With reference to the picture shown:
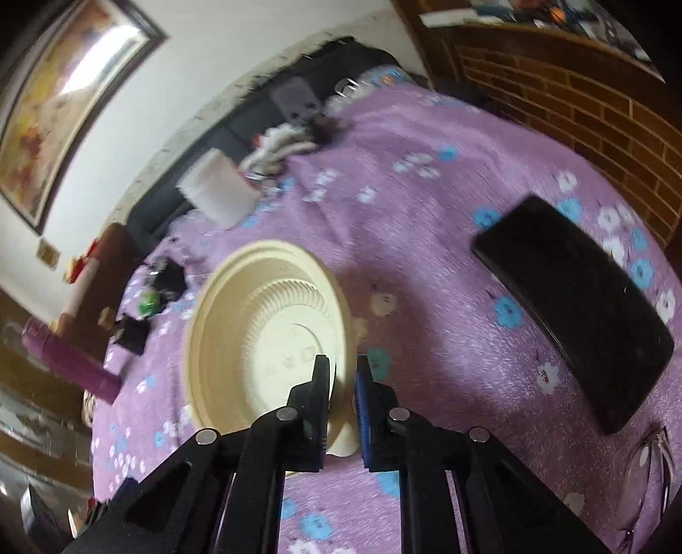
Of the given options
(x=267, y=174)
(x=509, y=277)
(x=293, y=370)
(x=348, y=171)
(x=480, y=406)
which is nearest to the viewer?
(x=480, y=406)

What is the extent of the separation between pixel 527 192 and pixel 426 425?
0.186 metres

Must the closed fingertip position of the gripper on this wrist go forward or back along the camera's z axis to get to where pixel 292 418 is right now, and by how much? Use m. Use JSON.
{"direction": "back", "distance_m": 0.053}

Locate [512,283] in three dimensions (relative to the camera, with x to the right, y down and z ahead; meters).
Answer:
(0.106, -0.007, 0.132)

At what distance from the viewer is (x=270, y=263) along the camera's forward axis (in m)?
0.176

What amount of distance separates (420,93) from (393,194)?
255mm

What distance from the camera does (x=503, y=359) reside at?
11.9 cm

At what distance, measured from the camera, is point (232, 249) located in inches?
13.06

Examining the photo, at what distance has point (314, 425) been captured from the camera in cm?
7.6

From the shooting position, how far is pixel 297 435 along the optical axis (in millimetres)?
74

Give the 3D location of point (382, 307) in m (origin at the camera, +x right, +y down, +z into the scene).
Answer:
(0.031, 0.009, 0.175)

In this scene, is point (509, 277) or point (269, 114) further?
point (269, 114)

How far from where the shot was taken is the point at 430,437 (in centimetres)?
6.5

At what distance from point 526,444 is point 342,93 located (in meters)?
1.368

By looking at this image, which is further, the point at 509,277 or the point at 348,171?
the point at 348,171

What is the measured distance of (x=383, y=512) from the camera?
0.107 metres

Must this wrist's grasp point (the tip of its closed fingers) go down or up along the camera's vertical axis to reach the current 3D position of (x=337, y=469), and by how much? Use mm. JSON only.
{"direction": "down", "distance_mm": 70}

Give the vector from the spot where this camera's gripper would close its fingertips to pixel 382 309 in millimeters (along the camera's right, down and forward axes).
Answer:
(30, -26, 46)

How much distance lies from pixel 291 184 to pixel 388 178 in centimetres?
15.6

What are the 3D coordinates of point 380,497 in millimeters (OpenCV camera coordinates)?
(24, 114, 113)

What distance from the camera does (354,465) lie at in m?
0.130

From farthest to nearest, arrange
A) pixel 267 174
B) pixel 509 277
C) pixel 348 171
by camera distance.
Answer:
pixel 267 174
pixel 348 171
pixel 509 277

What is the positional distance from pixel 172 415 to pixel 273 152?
40.8cm

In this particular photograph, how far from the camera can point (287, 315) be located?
0.594ft

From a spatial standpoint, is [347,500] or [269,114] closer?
[347,500]

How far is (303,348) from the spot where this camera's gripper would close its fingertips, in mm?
43

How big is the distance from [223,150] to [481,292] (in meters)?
1.379
